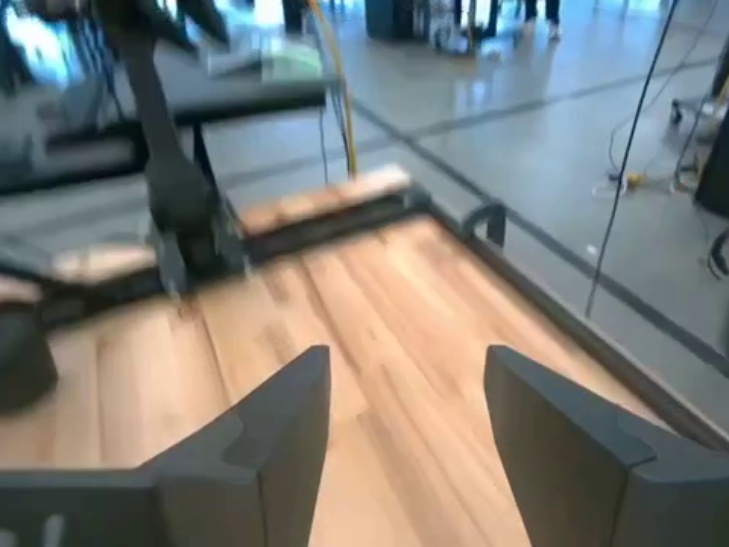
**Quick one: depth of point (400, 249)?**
Around 754 millimetres.

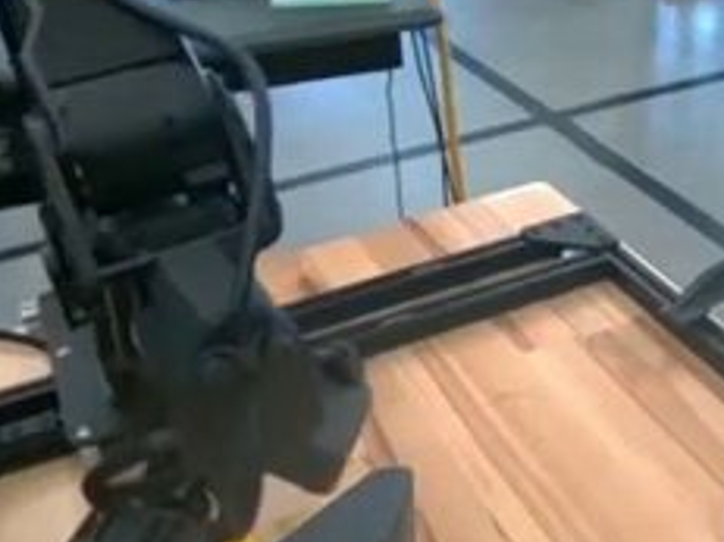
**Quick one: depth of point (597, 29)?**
Around 3853 millimetres.

